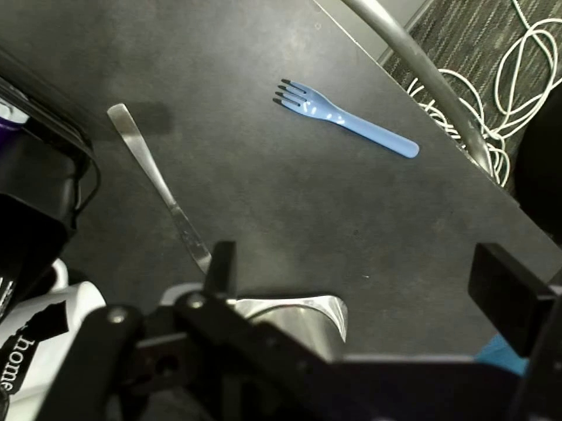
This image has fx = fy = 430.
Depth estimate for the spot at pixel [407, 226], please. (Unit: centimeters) Close to 51.1 cm.
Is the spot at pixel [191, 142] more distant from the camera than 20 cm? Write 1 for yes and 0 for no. 1
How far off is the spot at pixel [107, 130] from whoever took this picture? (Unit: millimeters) 389 mm from the camera.
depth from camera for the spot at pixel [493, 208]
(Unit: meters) Depth: 0.533 m.
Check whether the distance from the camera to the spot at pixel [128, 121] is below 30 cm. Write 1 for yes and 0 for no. 0
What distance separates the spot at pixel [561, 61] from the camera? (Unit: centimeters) It's roughly 145.1 cm from the lens.
